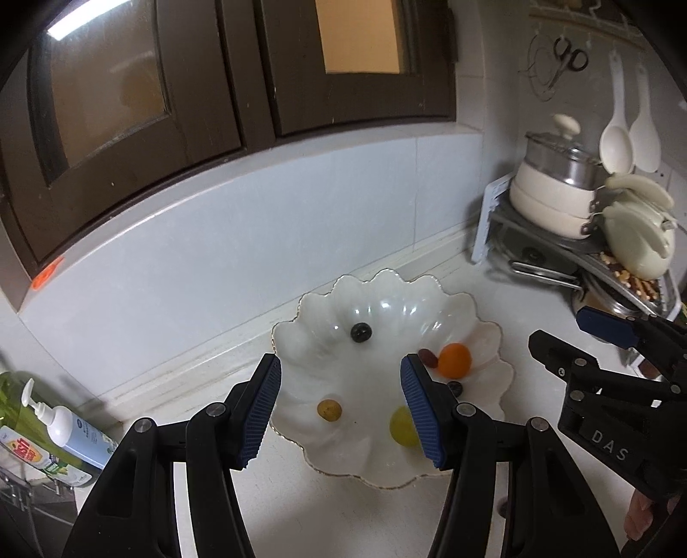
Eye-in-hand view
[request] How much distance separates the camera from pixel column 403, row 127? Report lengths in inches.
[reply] 13.8
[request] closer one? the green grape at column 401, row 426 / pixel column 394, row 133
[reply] green grape at column 401, row 426
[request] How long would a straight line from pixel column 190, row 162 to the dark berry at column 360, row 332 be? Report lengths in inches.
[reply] 12.3
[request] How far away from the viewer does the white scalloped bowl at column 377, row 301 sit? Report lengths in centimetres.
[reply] 38.1
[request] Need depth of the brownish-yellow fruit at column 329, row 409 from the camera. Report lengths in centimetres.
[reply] 27.9
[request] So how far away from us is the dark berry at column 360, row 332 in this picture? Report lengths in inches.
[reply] 14.1
